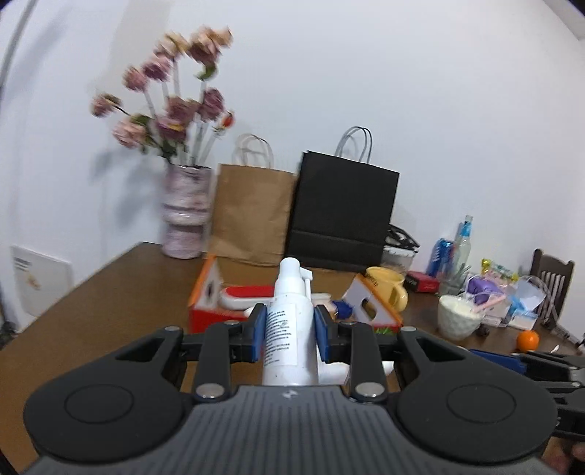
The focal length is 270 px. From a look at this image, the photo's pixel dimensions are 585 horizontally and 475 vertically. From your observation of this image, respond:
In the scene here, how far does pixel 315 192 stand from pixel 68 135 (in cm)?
87.1

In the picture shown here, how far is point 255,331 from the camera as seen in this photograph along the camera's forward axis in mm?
108

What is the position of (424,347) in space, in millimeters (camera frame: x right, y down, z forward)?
(49, 38, 87)

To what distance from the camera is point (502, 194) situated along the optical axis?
2.590ft

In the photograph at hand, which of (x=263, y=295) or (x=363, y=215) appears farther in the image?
(x=363, y=215)

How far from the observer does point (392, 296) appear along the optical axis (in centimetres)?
58.3

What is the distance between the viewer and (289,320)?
134 millimetres

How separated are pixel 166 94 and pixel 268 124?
32.1 centimetres

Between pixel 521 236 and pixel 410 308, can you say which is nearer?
pixel 410 308

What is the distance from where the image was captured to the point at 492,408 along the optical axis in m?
0.042

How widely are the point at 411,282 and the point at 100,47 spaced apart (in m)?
1.322

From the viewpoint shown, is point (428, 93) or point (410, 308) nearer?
point (410, 308)

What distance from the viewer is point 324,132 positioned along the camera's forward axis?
72.1 centimetres

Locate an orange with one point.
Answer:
[527,340]

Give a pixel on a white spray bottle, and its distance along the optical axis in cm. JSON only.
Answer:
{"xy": [289, 322], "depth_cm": 13.4}

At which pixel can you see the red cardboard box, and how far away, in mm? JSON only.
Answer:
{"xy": [205, 311], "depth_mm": 346}

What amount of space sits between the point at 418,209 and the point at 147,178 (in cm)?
84.7

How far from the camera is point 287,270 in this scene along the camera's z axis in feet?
0.568

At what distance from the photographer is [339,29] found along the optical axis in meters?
0.632

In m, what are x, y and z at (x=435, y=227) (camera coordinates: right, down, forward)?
(0.478, -0.055, 0.816)
